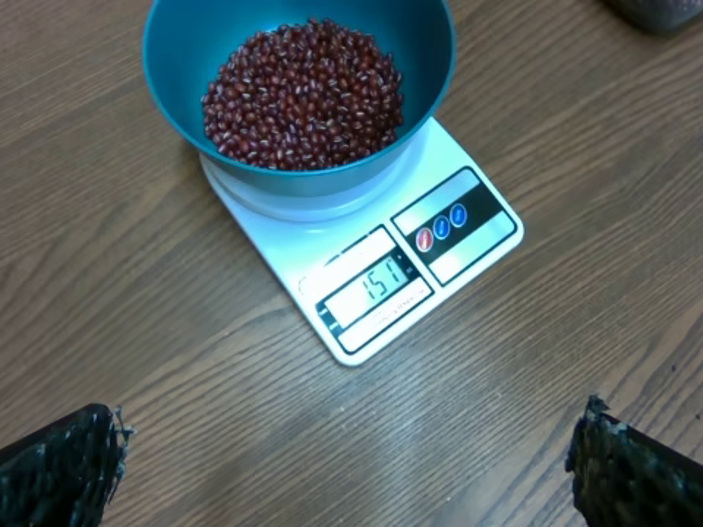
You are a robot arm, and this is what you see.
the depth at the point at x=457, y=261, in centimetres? Roughly 30.7 cm.
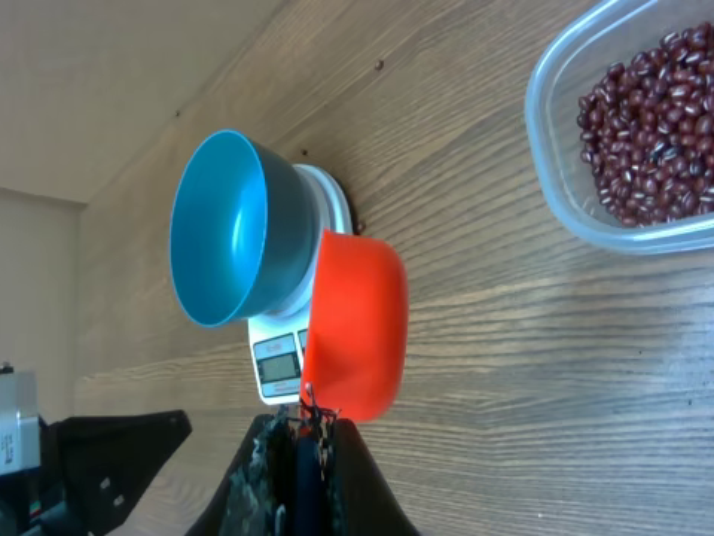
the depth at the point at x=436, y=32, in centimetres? Roughly 38.3 cm.
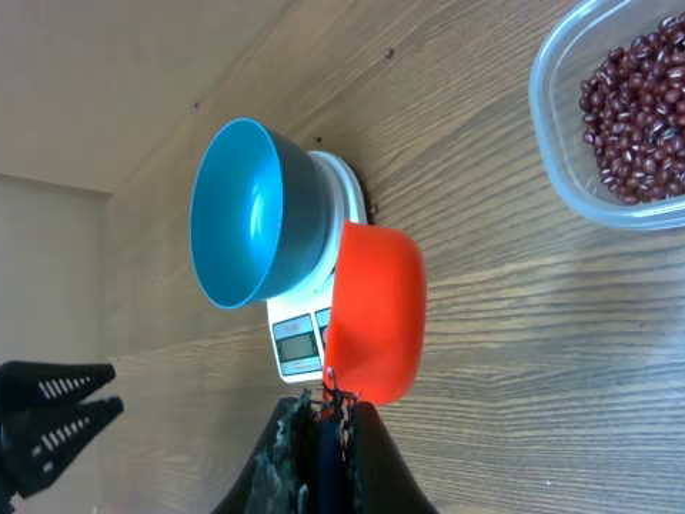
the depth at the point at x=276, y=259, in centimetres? Roughly 35.3 cm.
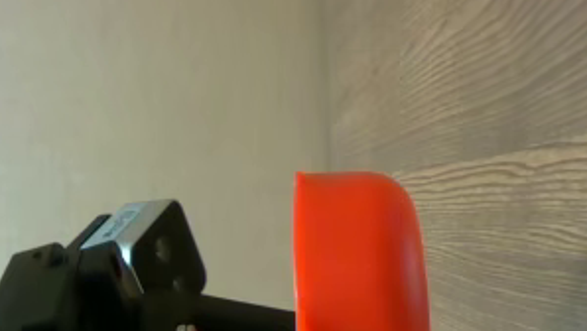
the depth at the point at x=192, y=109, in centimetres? Roughly 86.3 cm.
